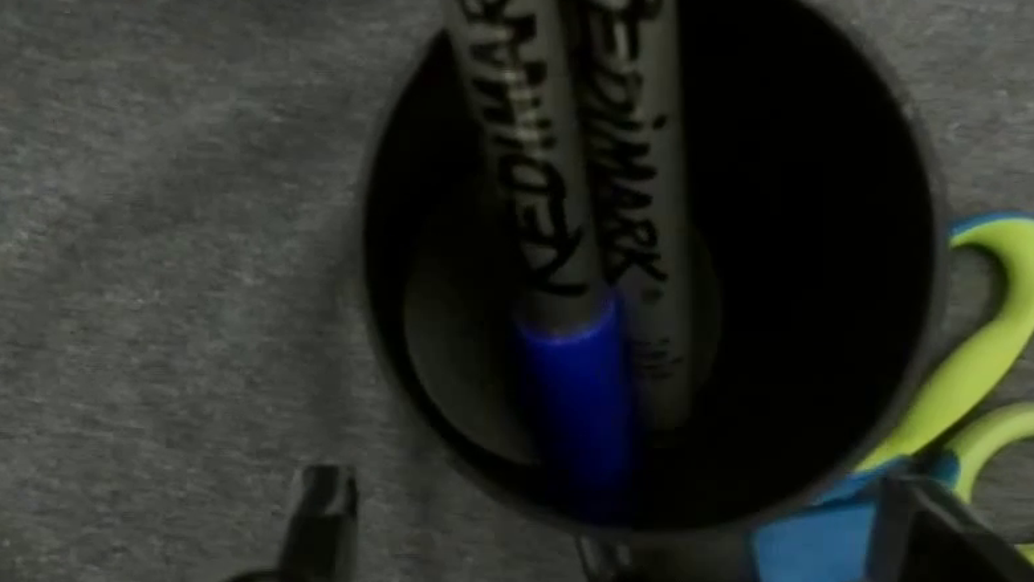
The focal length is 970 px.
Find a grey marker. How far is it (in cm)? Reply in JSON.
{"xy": [627, 12], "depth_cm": 12.8}
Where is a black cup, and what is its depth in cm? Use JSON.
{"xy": [815, 320], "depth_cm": 16.7}
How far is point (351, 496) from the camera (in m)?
0.142
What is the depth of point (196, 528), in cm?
23.2
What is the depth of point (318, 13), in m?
0.238
